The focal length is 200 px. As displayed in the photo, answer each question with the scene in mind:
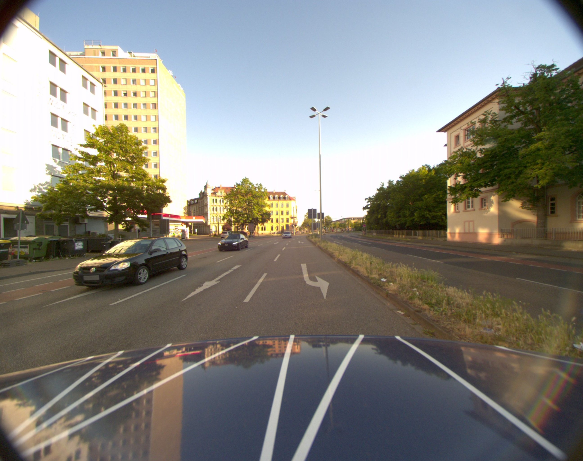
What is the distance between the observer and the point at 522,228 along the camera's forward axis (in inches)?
681

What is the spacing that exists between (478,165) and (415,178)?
14989mm

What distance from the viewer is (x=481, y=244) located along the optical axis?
18934mm

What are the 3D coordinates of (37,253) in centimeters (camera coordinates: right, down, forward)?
(-1545, 124, 1239)

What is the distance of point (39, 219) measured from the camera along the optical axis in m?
17.1

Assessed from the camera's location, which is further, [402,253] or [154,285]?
[402,253]

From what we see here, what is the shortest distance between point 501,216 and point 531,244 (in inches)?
129

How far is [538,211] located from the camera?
15.3 m

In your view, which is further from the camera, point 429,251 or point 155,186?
point 155,186

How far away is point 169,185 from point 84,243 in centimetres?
4232

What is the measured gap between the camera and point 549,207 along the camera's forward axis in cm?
1701

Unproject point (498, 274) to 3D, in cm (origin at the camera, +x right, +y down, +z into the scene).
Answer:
(721, 147, 716)

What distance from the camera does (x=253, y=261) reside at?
443 inches

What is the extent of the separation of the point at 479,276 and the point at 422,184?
1162 inches

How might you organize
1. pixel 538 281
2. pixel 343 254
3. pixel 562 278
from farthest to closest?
1. pixel 343 254
2. pixel 562 278
3. pixel 538 281

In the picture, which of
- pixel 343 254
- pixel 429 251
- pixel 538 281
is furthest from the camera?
pixel 429 251

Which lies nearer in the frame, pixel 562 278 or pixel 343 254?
pixel 562 278

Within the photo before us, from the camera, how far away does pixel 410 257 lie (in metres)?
11.5

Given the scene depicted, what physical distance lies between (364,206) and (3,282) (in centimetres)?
4914

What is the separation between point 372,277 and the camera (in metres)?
6.19

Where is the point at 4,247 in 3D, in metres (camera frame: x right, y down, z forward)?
(-15.29, 0.78, 10.85)

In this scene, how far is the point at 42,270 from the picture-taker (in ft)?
34.3

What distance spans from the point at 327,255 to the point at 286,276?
557cm
